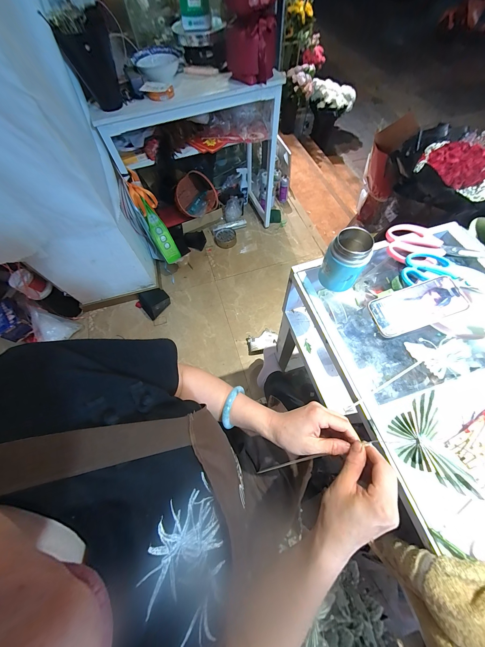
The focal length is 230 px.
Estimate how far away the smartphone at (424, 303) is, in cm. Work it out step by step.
Edges: (373, 322), (463, 292)
True size across the view: about 16.6 cm
Size in pixels = sqrt((463 - 373)^2 + (322 - 292)^2) = 95 px
Distance from the camera = focal length * true size / size in pixels = 230 * 16.6 / 95 = 40.2 cm
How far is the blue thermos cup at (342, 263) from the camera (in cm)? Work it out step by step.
Edges: (364, 229), (325, 288)
True size across the view: about 13.0 cm
Size in pixels = sqrt((364 - 325)^2 + (288 - 229)^2) = 71 px
Distance from the camera = focal length * true size / size in pixels = 230 * 13.0 / 71 = 42.1 cm
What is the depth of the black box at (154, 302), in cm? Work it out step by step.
Edges: (138, 293), (158, 317)
True size across the view: about 17.7 cm
Size in pixels = sqrt((158 - 138)^2 + (317 - 293)^2) = 31 px
Distance from the camera = focal length * true size / size in pixels = 230 * 17.7 / 31 = 131.3 cm
